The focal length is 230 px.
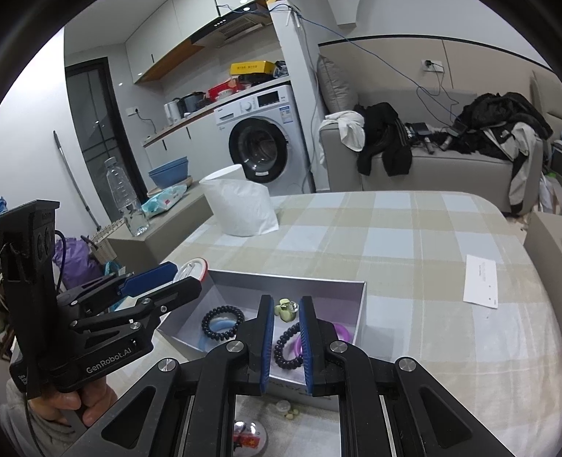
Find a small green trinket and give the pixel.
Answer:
[287, 309]

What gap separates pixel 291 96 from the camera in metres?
1.228

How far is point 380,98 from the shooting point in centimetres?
129.8

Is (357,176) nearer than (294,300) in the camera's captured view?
No

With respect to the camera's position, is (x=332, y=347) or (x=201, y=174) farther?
(x=201, y=174)

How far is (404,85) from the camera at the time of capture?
47.59 inches

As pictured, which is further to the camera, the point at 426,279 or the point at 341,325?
the point at 426,279

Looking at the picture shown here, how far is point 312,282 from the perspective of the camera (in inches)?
7.72

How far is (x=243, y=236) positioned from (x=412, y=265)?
307mm

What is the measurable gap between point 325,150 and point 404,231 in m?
0.908

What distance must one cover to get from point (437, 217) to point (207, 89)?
93.30 inches

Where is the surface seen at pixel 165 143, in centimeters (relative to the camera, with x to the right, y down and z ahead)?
(-113.1, -85.0, 188.6)

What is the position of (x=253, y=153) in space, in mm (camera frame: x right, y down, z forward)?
(-198, -542, 1555)

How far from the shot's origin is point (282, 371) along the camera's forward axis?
0.179 metres

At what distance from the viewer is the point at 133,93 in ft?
5.718

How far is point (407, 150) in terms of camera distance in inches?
38.13

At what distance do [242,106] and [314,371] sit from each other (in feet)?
5.126

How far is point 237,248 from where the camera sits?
1.327 feet
